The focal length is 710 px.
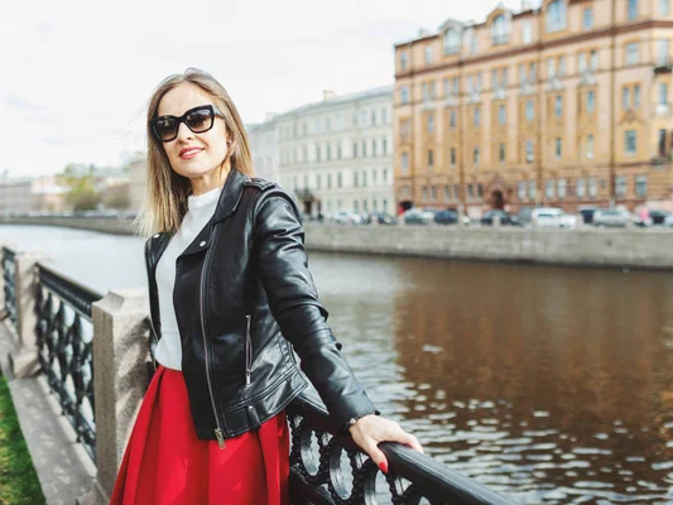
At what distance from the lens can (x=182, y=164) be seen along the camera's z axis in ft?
7.21

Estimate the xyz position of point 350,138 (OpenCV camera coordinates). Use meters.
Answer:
(1.38, -11.28, 69.92)

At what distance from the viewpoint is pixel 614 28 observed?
153 ft

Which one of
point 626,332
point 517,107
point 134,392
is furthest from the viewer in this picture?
point 517,107

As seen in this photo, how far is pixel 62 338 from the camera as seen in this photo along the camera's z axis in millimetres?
5383

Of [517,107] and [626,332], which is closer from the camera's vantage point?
[626,332]

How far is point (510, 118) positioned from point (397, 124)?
12.2 meters

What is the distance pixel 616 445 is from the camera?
31.3ft

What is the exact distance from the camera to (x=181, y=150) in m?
2.19

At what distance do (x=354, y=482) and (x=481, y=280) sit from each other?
2647 cm

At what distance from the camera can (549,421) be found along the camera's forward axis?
10.5 metres

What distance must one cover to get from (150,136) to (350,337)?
14.6m

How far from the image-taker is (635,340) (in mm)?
15946

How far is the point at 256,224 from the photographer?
196 centimetres

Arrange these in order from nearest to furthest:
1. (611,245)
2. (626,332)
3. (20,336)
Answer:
1. (20,336)
2. (626,332)
3. (611,245)

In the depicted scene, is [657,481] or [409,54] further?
[409,54]

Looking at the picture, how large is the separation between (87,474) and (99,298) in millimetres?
1122

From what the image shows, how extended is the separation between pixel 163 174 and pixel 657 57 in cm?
4925

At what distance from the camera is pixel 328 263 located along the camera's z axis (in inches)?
1468

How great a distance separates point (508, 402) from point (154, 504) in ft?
32.7

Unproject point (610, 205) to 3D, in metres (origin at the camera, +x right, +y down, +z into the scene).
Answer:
(18.08, -3.13, 46.36)

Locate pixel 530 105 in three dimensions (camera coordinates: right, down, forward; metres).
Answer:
(14.42, -10.91, 52.22)

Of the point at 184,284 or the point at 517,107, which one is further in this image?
the point at 517,107
